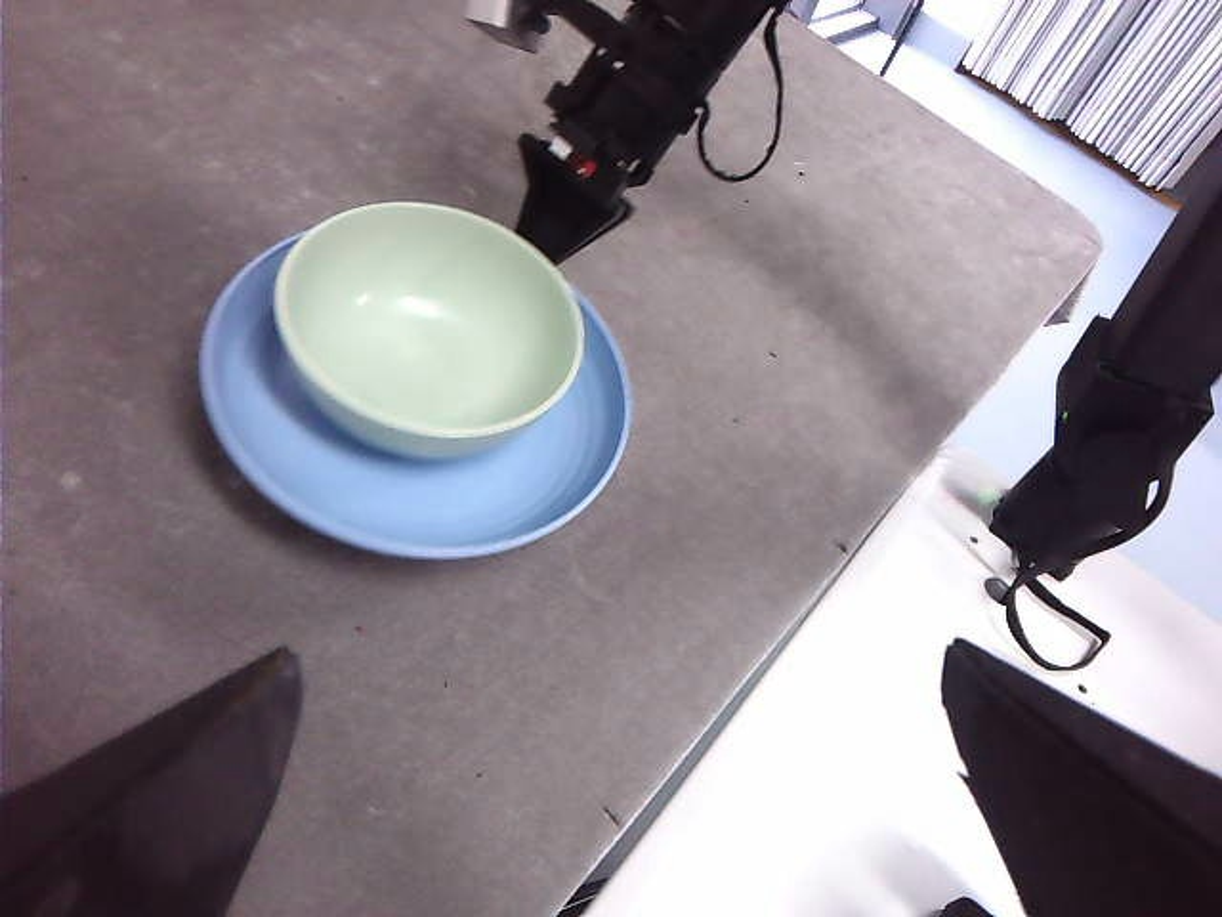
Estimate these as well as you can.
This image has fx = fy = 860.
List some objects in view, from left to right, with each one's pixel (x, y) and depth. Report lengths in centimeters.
light green bowl: [432, 331], 47.5 cm
blue plate: [510, 495], 45.0 cm

